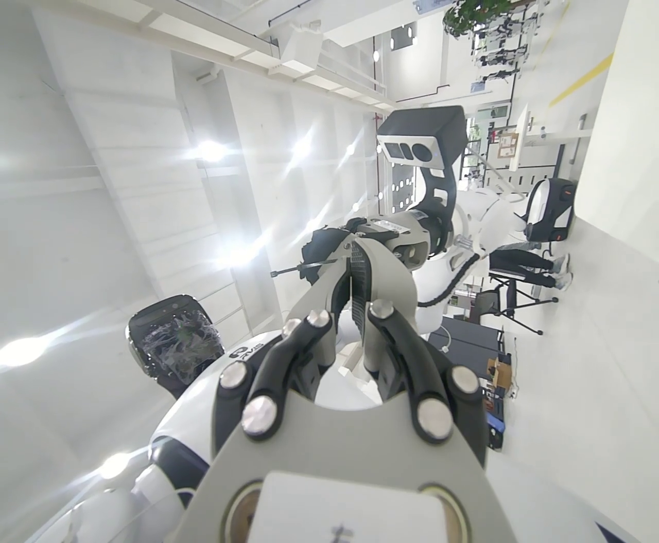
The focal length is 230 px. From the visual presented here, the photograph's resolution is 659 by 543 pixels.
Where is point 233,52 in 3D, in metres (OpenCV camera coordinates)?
(-2.044, -3.570, 4.072)

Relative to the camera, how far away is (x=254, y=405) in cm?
6.0

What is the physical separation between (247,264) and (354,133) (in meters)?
4.918

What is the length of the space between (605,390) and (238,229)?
17.799 feet

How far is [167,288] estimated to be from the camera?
155.29 inches

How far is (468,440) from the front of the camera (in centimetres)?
5.9

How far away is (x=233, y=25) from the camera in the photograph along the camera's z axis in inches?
153.17

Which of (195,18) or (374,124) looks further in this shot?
(374,124)

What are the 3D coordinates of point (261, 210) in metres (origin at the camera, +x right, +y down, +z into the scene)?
(-1.888, -0.934, 4.939)

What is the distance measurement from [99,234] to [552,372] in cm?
585.6

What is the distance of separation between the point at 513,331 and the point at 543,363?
4.661 ft

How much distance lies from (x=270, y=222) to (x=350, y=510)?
5438 millimetres

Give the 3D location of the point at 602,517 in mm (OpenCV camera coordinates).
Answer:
(329, 343, 290)

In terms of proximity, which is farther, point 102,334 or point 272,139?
point 272,139

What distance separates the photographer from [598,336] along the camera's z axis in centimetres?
167.6

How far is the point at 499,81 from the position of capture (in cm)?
585.0

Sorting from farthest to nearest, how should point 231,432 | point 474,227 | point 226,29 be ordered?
point 226,29, point 474,227, point 231,432

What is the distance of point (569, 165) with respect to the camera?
8.490ft

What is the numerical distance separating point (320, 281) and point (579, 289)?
9.500 ft

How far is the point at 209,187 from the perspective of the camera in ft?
14.135

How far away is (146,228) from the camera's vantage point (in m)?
3.661

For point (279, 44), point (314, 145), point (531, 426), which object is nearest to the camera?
point (531, 426)

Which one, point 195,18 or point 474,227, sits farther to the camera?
point 195,18
